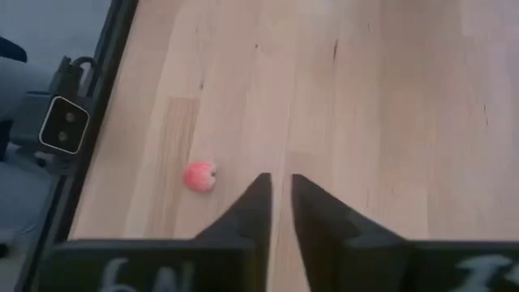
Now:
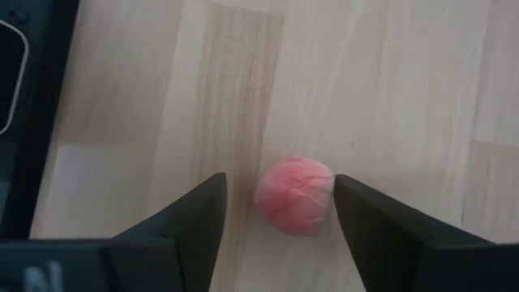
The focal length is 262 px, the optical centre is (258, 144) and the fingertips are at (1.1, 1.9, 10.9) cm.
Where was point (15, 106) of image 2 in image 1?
[81, 141]
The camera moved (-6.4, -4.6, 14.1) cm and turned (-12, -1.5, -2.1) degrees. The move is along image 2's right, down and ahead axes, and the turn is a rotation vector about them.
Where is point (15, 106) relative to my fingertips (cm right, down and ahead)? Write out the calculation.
Match in image 1: (81, 141)
Lens distortion: small
With the camera's turn undone = (81, 141) rotated by (12, 1.5, 2.1) degrees = (87, 79)
Shift in x = 87 - 15 = 72 px
Pixels from centre = 87 - 258 = -171 px
Depth = (focal length × move right - pixels from centre × move ahead) / shift = (262 × (-6.4) - (-171) × 14.1) / 72 = (-1676.8 - (-2411.1)) / 72 = 734.3 / 72 = 10.2 cm
Right of the camera = (x - centre x) × depth / focal length = (15 - 258) × 10.2 / 262 = -9.5 cm
Down from the camera = (y - centre y) × depth / focal length = (106 - 144) × 10.2 / 262 = -1.5 cm
From the fingertips = (right, down, depth) - fingertips = (-9.5, -1.5, 10.2) - (1.1, 1.9, 10.9) = (-10.6, -3.4, -0.7) cm
Between the fingers? no
